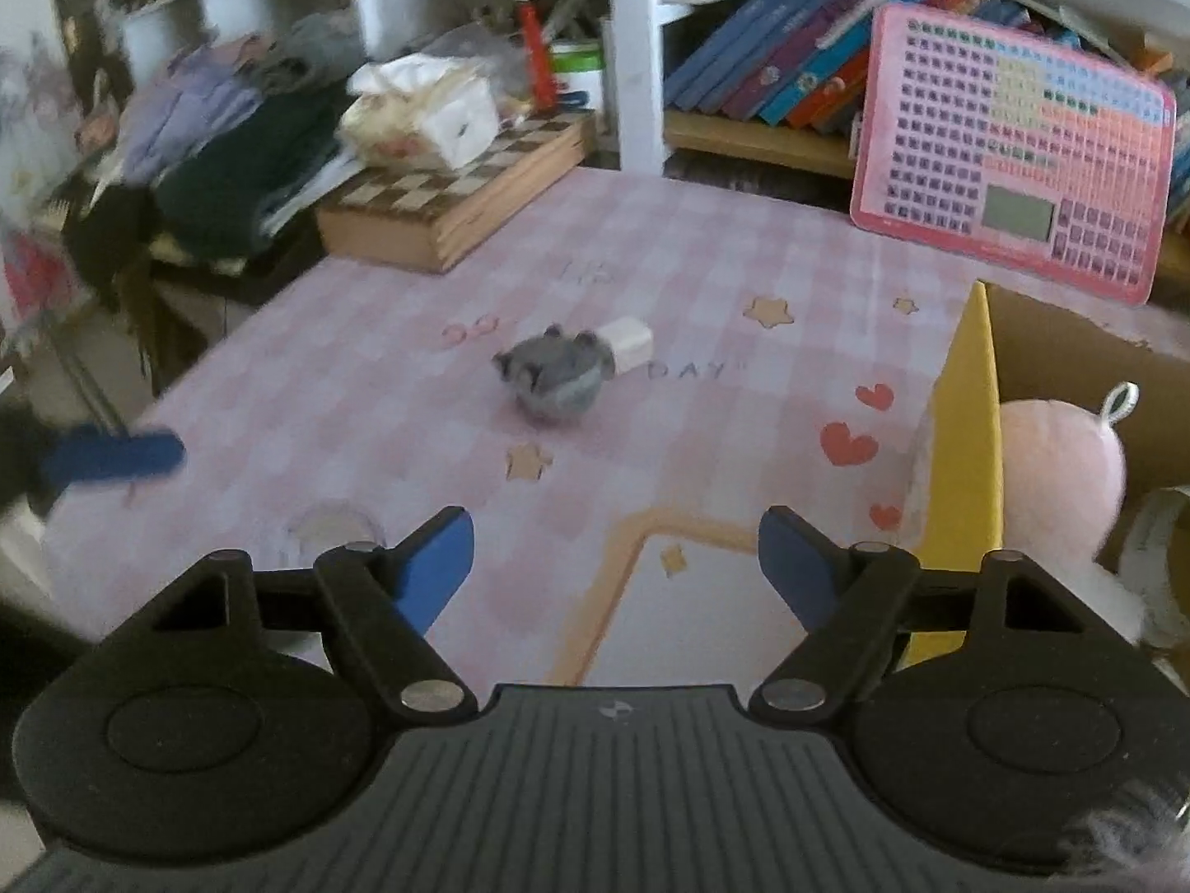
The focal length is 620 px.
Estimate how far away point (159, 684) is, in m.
0.046
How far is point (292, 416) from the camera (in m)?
0.364
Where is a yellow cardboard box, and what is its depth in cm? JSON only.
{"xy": [967, 432], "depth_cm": 20.2}
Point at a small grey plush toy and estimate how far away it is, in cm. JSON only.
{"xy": [555, 376], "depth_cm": 31.5}
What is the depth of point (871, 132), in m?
0.483
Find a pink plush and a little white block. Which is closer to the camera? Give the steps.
Pink plush: pixel (1061, 474), depth ≈ 18.2 cm
Little white block: pixel (631, 342), depth ≈ 36.9 cm
Compare the depths: 18.2 < 36.9
Answer: pink plush
